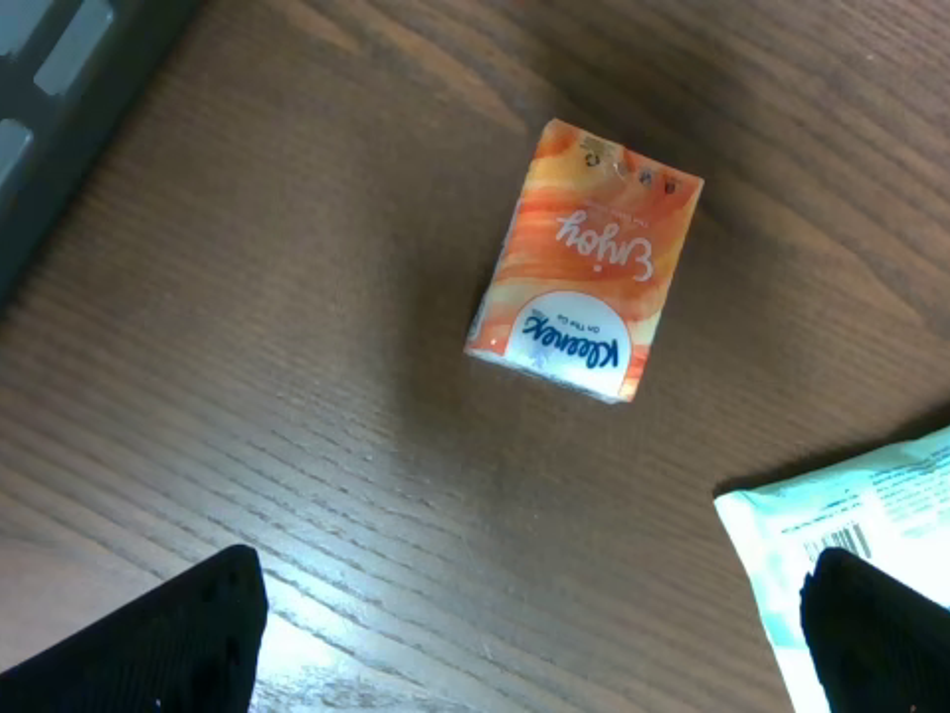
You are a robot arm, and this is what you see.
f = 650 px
- How far left or right of the fingertips is the orange tissue pack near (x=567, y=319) in inches? Leave out the unit. Count right as positive.
= +0.5
